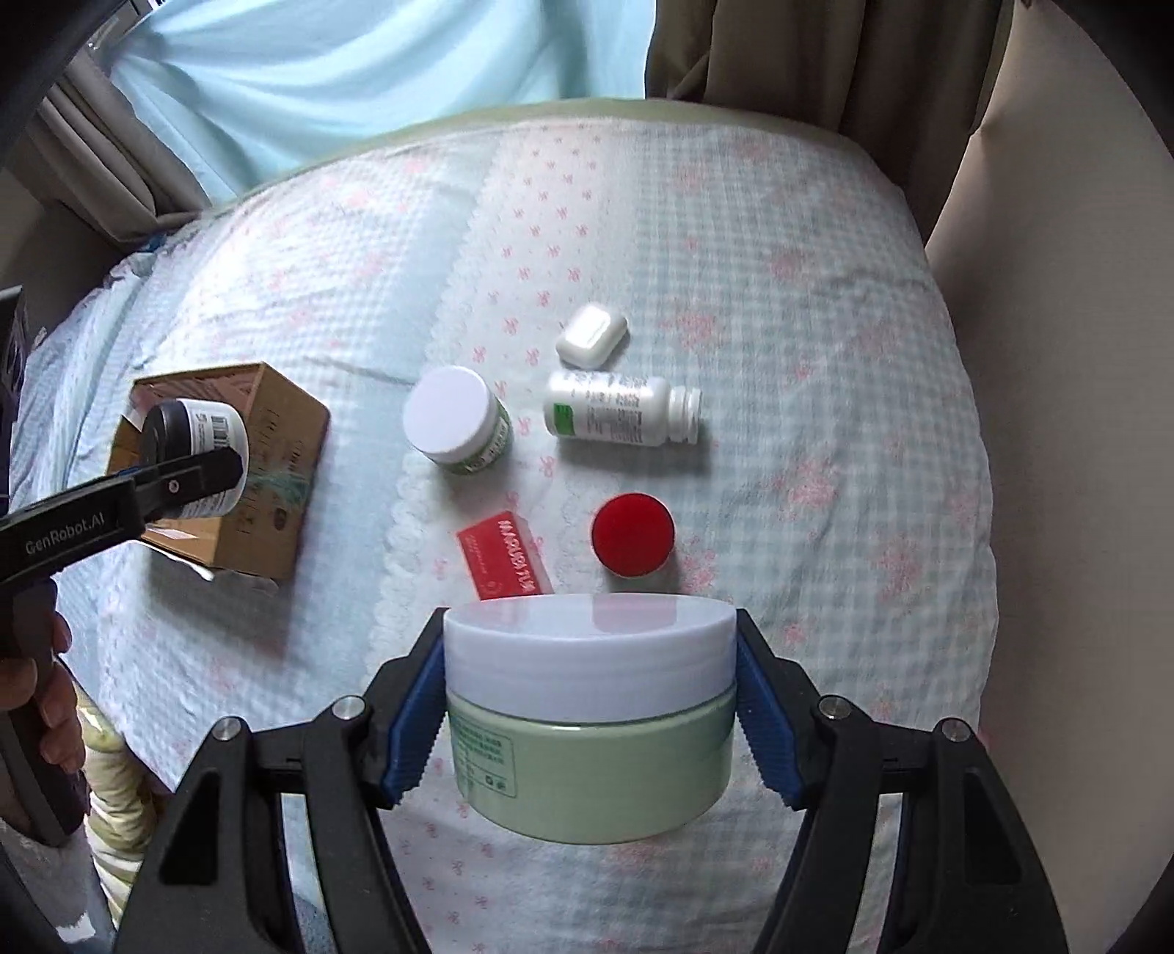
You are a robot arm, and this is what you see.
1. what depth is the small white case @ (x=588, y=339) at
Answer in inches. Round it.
Somewhere near 13 in.
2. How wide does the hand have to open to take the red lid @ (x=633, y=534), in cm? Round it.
Somewhere near 5 cm.
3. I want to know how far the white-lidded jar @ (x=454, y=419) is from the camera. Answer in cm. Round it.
Its depth is about 30 cm.
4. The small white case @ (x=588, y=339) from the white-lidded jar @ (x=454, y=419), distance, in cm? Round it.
Somewhere around 12 cm.
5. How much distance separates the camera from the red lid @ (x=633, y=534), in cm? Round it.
The depth is 28 cm.
